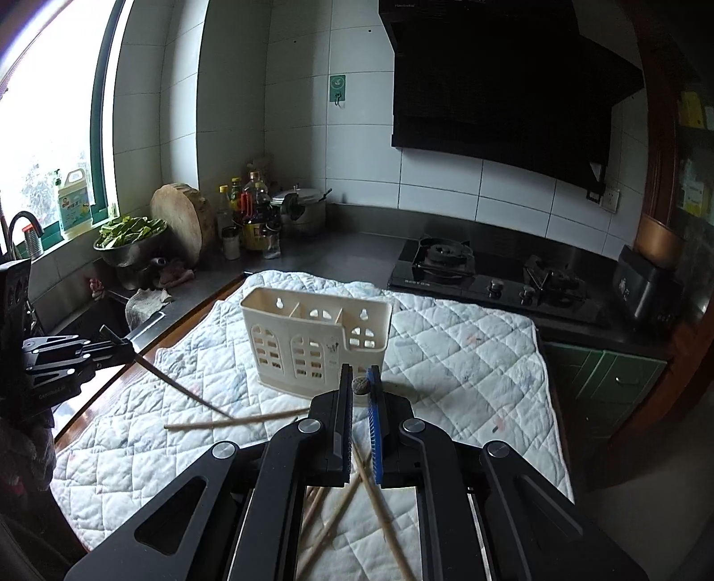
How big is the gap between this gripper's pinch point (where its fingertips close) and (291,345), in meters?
0.227

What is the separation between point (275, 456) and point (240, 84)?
4.276 feet

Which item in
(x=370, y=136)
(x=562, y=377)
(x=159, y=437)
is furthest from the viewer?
(x=370, y=136)

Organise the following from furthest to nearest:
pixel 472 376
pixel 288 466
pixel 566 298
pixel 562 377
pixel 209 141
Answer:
pixel 209 141, pixel 566 298, pixel 562 377, pixel 472 376, pixel 288 466

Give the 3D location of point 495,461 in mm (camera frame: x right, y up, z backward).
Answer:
(39, -44, -61)

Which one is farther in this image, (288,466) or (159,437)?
(159,437)

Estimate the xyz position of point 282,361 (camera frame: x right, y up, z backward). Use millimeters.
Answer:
(-101, -79, -363)

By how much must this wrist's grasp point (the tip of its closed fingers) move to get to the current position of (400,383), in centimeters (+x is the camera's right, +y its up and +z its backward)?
(7.1, -8.9, -29.3)

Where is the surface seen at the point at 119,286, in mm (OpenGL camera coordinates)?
(-818, 61, -689)

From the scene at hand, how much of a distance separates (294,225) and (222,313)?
0.555 m

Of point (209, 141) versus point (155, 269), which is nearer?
point (155, 269)

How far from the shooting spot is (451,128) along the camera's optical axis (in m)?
0.807

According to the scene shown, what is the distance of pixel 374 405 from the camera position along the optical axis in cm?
9.4

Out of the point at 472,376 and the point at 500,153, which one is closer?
the point at 472,376

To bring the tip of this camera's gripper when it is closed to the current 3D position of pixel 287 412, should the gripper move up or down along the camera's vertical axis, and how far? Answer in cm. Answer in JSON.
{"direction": "down", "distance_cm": 11.6}

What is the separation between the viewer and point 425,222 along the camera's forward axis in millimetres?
1072

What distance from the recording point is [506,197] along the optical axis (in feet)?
3.036

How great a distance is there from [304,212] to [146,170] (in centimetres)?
71.8

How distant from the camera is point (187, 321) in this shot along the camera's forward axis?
0.560 m

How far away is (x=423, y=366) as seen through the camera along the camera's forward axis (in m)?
0.453

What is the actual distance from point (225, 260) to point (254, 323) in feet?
2.184

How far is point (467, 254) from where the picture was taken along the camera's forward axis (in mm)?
841

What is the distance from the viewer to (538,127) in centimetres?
67.7

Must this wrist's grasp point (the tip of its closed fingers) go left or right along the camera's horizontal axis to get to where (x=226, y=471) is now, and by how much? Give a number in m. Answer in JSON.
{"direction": "left", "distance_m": 0.035}

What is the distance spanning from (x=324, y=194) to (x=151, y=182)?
0.760 m

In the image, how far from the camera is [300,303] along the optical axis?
1.246 ft

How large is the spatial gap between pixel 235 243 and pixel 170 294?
0.298m
